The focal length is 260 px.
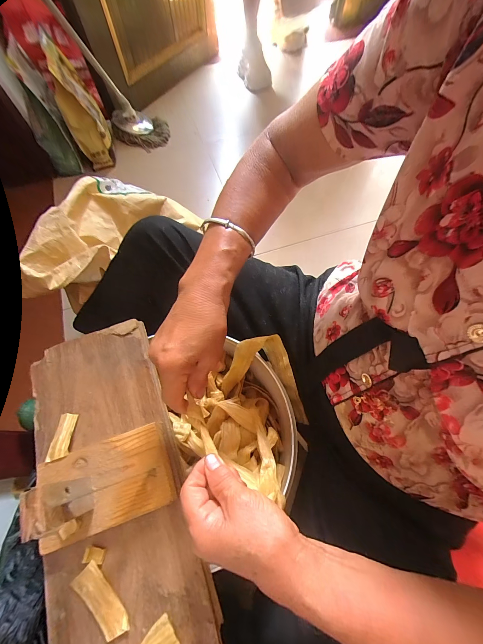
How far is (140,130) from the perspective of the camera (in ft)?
3.79

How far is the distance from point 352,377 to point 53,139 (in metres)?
1.28

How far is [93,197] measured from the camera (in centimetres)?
54.5

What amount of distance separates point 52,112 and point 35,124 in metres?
0.08

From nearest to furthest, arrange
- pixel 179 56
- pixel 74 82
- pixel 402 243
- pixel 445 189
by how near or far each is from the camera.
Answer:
pixel 445 189 < pixel 402 243 < pixel 74 82 < pixel 179 56

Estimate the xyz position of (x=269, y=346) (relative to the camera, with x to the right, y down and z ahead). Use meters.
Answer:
(0.046, 0.041, 0.425)

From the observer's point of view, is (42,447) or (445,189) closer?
(445,189)

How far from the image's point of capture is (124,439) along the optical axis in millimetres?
316

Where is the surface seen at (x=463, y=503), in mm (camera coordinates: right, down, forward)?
(231, 189, 271)

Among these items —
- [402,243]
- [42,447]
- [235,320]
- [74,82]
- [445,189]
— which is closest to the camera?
[445,189]

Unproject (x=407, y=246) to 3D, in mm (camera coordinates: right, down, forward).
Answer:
(132, -60, 208)

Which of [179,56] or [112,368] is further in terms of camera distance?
[179,56]

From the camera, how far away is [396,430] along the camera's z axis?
254 millimetres

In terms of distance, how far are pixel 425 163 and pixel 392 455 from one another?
26.7 centimetres

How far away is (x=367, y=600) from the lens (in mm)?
190

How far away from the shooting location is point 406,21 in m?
0.16

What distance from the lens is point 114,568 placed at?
0.28 metres

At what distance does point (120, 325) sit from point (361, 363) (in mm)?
336

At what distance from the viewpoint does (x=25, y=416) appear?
0.45 m

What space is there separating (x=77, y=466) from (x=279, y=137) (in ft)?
1.40

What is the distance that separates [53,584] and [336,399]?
0.36 m

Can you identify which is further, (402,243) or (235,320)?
(235,320)

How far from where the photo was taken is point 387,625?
0.18m
